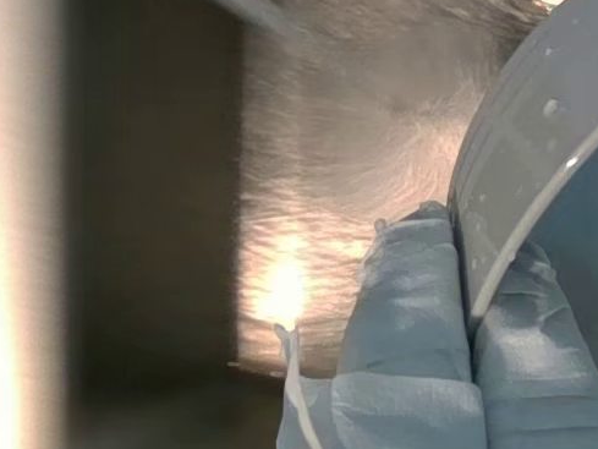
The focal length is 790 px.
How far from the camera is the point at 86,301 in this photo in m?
0.474

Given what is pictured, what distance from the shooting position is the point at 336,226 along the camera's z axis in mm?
605

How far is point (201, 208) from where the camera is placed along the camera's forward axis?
0.560m

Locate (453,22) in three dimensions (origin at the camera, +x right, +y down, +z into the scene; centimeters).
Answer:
(11.2, -14.5, 57.2)

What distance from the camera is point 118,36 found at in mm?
489

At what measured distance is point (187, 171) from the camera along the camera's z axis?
54.7cm

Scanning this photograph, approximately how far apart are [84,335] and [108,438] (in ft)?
0.221

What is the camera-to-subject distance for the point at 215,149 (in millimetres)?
570

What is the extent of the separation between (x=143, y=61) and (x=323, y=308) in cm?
22.4

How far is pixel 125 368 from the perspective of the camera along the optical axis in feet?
1.643

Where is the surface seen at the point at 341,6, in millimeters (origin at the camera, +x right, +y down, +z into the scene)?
(34, -163, 608)

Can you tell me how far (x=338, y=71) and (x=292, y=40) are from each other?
0.043m

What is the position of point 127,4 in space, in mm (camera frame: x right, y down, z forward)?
(-100, -130, 493)

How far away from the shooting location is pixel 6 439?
48.8 centimetres

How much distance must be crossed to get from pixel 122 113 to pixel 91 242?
0.267 feet

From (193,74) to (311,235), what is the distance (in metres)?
0.150

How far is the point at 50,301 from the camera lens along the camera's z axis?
0.469 metres

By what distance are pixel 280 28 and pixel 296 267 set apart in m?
0.183
